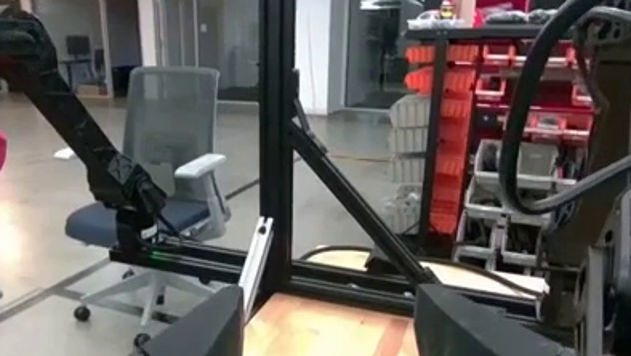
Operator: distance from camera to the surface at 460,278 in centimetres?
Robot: About 74.8 cm.
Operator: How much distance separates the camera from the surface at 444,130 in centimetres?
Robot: About 255.9 cm.
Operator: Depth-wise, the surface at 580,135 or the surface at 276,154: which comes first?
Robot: The surface at 276,154.
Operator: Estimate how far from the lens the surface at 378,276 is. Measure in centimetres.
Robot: About 71.3 cm.
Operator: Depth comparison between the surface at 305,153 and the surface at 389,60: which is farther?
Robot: The surface at 389,60.
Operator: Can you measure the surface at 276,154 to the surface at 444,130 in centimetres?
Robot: About 202.2 cm.
